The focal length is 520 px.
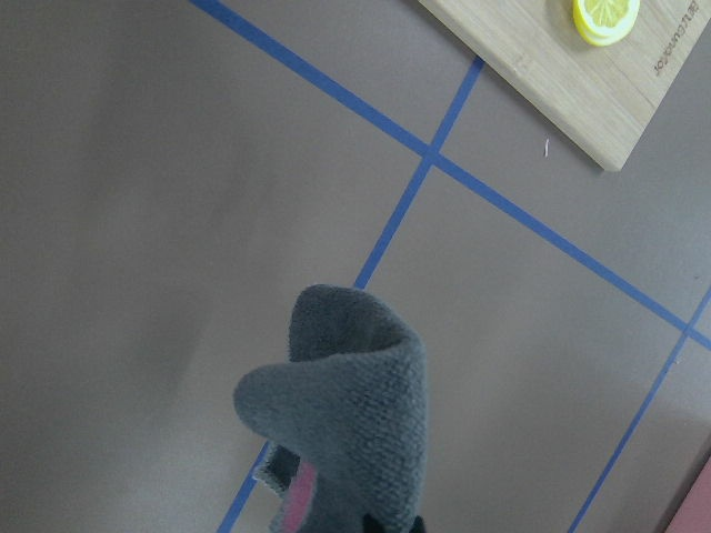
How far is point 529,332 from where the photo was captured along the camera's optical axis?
1.586ft

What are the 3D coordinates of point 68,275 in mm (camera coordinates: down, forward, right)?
(4, 325, -181)

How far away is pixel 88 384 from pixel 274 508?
18.1cm

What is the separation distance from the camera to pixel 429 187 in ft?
1.329

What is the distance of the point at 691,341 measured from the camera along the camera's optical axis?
582mm

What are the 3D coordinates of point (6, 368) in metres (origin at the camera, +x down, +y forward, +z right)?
(0.062, 0.324, -0.221)

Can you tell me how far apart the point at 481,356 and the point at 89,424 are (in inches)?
12.57

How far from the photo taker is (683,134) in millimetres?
495

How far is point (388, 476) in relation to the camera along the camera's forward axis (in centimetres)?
14.0

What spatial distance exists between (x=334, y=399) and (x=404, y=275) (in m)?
0.275

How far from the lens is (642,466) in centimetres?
60.6

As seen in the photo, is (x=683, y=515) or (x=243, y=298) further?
(x=683, y=515)

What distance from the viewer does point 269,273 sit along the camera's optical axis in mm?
374

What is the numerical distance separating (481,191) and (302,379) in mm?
308

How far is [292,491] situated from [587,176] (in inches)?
15.86

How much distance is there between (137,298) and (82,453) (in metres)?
0.117

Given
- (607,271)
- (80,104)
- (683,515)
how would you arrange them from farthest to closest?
(683,515) → (607,271) → (80,104)

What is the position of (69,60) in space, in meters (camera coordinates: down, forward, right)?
(-0.120, 0.296, -0.165)

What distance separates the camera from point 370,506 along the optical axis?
0.141 m

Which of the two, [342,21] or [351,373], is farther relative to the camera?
[342,21]

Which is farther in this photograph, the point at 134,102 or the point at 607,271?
the point at 607,271

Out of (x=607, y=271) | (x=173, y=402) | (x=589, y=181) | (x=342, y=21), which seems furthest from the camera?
(x=607, y=271)

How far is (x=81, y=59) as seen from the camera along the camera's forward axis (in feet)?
0.977
